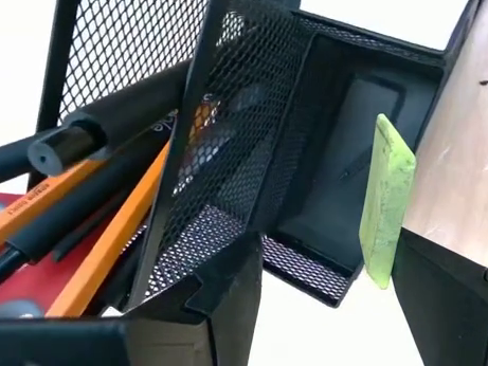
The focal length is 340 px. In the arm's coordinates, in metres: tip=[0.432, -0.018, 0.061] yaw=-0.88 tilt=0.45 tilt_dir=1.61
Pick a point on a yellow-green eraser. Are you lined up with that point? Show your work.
Yellow-green eraser: at (397, 163)
Where the gripper would land: (358, 208)
Error right in the picture ≈ 0.023 m
Error up in the picture ≈ 0.025 m
Picture right, in the arm's axes = (cos(yaw), sin(yaw)) = (cos(-0.88), sin(-0.88)) = (0.637, -0.771)
Picture up, in the arm's axes = (-sin(yaw), cos(yaw)) = (0.771, 0.637)
Move = error right * picture right + error up * picture up = 0.023 * (0.637, -0.771) + 0.025 * (0.771, 0.637) = (0.034, -0.002) m
New position = tip + move = (0.432, -0.018) + (0.034, -0.002) = (0.466, -0.020) m
Distance to move = sqrt(0.034^2 + (-0.002)^2) = 0.034 m
Lined up (within 0.02 m)? 0.034 >= 0.02, so no
